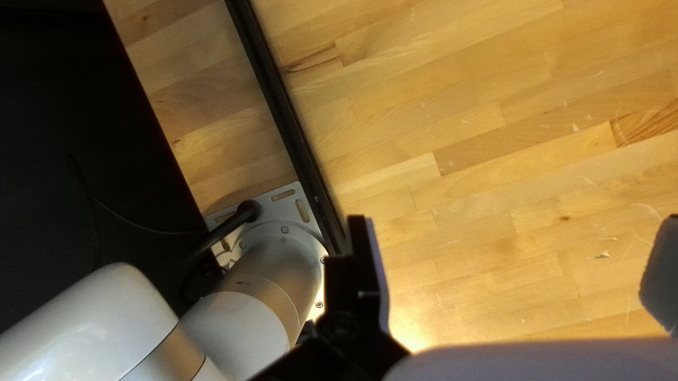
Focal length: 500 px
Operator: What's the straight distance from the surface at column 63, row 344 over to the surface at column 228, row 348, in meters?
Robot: The distance is about 0.123 m.
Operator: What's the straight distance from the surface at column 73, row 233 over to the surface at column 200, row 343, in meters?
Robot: The distance is about 0.552 m.
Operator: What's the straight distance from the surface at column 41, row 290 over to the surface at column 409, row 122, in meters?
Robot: The distance is about 0.599 m.
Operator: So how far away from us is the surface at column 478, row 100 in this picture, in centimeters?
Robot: It's about 50.1 cm away.
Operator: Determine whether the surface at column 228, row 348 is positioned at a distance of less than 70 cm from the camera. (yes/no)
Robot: Yes.
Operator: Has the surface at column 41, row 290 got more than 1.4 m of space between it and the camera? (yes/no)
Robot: No.
